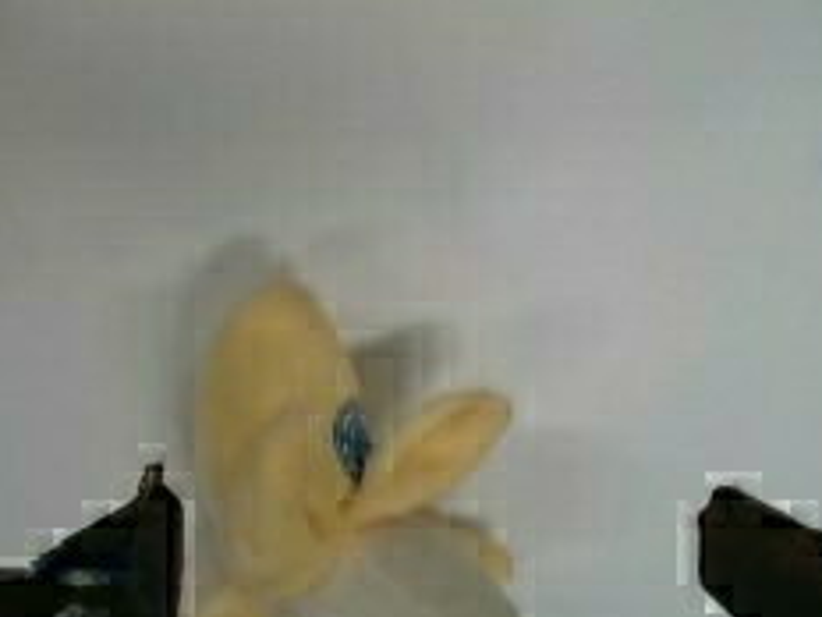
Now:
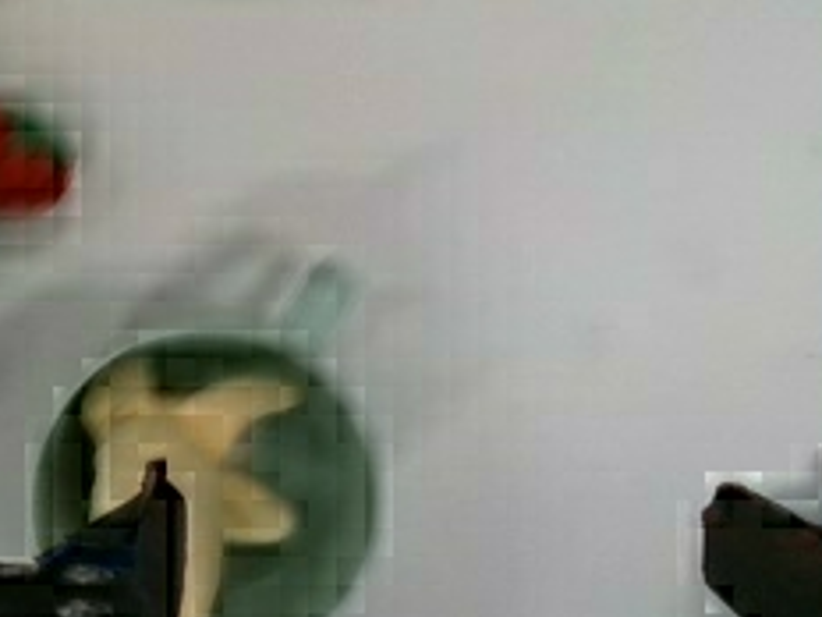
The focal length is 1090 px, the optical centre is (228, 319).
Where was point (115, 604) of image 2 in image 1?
on the gripper
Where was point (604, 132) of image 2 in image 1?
out of view
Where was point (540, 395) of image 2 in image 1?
out of view
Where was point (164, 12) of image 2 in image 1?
out of view
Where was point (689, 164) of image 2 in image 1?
out of view
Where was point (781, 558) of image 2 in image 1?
on the gripper
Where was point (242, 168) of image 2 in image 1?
out of view
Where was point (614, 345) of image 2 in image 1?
out of view
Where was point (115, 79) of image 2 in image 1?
out of view
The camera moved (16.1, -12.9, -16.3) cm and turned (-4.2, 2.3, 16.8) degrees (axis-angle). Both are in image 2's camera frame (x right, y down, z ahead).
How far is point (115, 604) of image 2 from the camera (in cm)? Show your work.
In image 1: it moves with the camera, so can't triangulate
Depth by eye ~ 11.4 cm
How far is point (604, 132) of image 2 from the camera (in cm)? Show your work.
In image 1: out of view, so can't triangulate
Depth by eye ~ 42.2 cm
